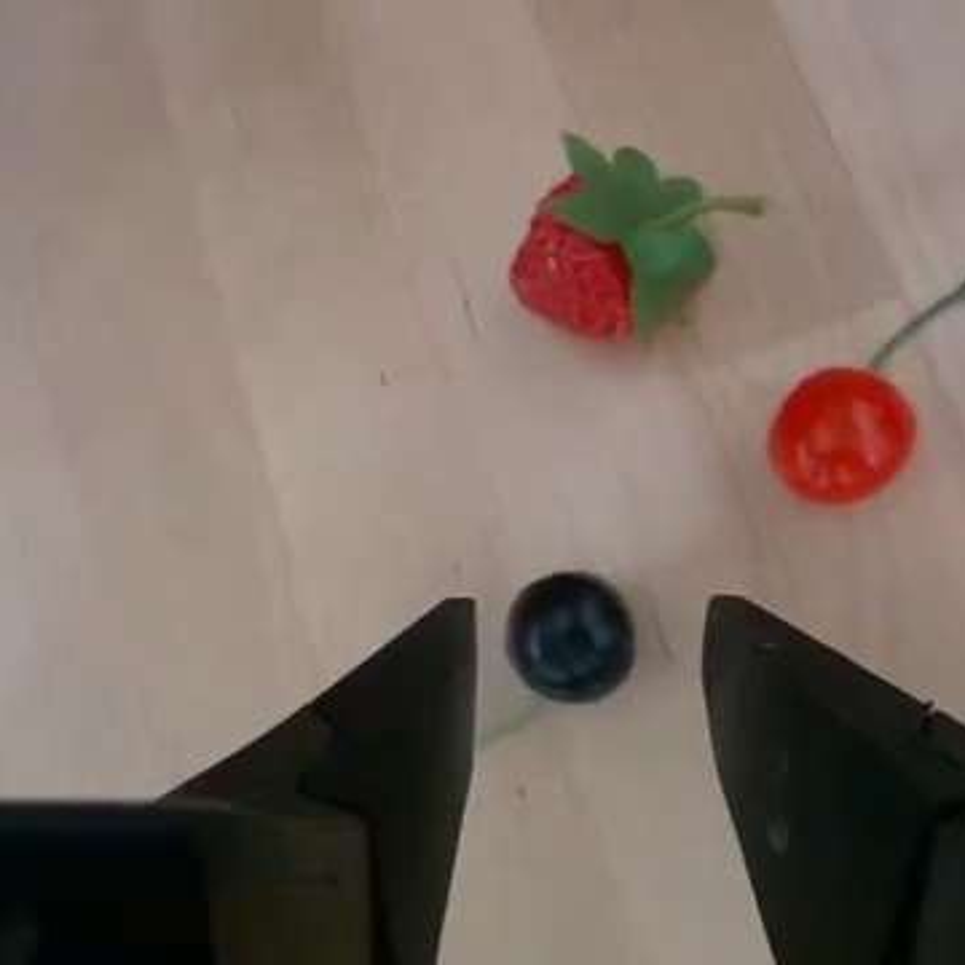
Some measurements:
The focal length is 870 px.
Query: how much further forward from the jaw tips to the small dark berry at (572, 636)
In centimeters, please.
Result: 3.9 centimeters more.
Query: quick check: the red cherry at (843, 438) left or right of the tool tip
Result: I'm going with right.
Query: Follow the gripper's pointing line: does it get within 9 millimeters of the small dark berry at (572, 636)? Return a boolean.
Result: false
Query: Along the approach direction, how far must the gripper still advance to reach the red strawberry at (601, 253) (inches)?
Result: Estimated 2.5 inches.
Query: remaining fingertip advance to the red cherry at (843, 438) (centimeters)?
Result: 4.3 centimeters along the approach axis.
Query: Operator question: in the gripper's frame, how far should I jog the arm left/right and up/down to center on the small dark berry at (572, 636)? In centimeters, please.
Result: It's 0.1 centimeters left and 2.1 centimeters down.
